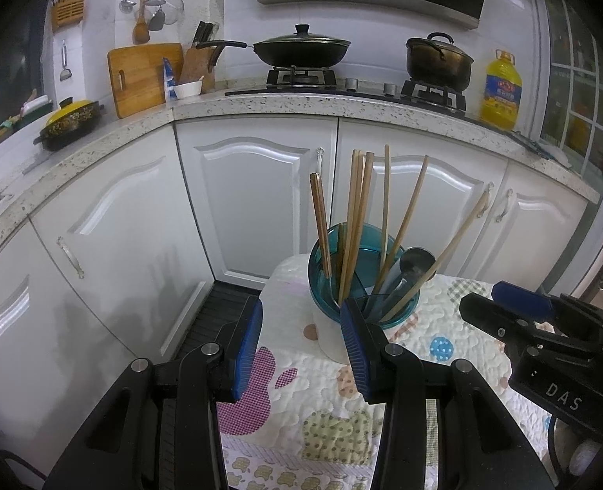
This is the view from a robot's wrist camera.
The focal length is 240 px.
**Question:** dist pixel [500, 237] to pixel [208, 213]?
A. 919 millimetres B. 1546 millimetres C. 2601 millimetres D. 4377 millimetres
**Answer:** A. 919 millimetres

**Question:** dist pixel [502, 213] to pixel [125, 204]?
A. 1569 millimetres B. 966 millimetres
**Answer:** B. 966 millimetres

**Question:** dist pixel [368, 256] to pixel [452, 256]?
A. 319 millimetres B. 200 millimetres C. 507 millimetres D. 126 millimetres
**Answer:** C. 507 millimetres

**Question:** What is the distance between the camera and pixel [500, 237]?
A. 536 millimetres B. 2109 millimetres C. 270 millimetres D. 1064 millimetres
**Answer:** A. 536 millimetres

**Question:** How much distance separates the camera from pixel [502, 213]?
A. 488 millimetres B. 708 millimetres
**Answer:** A. 488 millimetres

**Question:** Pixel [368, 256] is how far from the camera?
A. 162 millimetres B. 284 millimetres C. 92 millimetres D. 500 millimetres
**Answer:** B. 284 millimetres

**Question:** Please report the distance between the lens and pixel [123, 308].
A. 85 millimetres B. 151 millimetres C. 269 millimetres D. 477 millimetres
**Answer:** D. 477 millimetres

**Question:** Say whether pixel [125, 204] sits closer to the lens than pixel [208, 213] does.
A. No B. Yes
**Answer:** B. Yes

